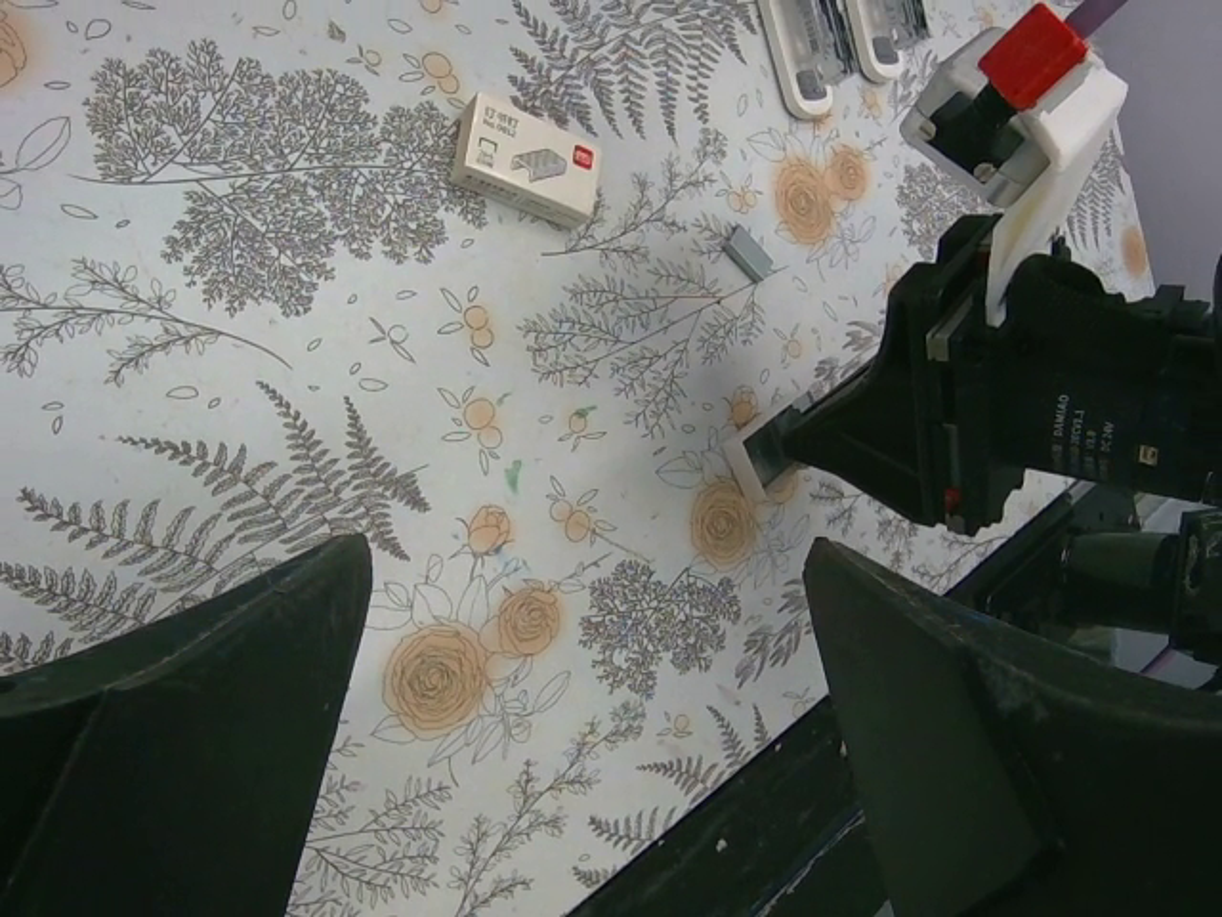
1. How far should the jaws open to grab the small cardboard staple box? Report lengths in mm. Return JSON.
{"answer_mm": 33}
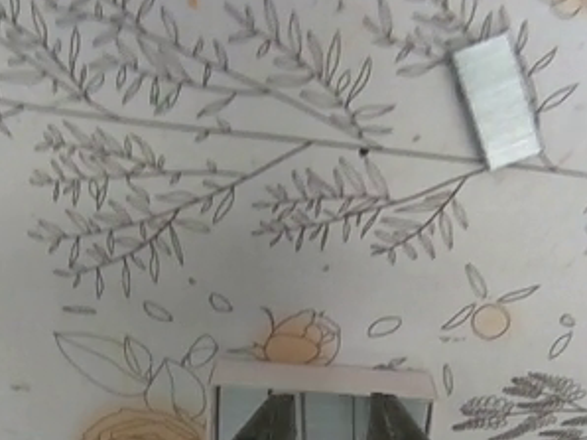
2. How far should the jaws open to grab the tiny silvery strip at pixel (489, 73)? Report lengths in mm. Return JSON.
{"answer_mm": 12}
